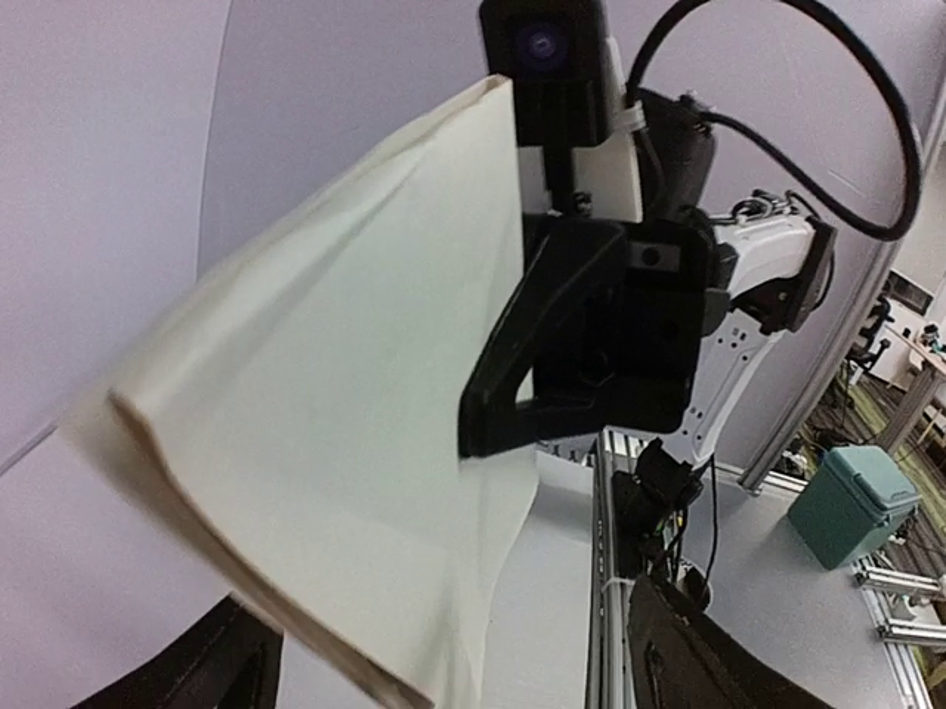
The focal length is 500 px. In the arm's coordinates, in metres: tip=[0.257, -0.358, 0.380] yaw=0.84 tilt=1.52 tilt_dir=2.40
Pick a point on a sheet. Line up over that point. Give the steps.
Sheet: at (277, 421)
Spot straight below the gripper: below the picture
Gap right in the picture: about -0.034 m
Gap up in the picture: about -0.014 m, after correcting for the viewing angle (in raw pixels, the point is above the landing spot)
Picture right, in the arm's axes = (cos(yaw), sin(yaw)) = (cos(0.84), sin(0.84)) = (0.667, 0.745)
Picture up, in the arm's axes = (-sin(yaw), cos(yaw)) = (-0.745, 0.667)
Move = gap right * picture right + gap up * picture up = -0.034 * (0.667, 0.745) + (-0.014) * (-0.745, 0.667) = (-0.012, -0.035) m
Goal = tip + move = (0.257, -0.358) + (-0.012, -0.035) = (0.245, -0.393) m
Distance to move = sqrt((-0.012)^2 + (-0.035)^2) = 0.037 m
Lined up already (within 0.02 m)? 0.037 >= 0.02, so no
